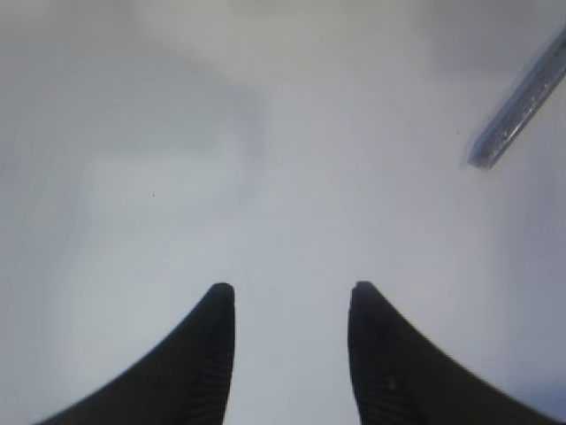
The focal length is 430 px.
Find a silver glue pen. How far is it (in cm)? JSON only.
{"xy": [522, 106], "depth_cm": 29.4}
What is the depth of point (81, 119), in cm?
31.8
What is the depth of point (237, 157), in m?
0.31
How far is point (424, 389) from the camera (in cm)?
7.0
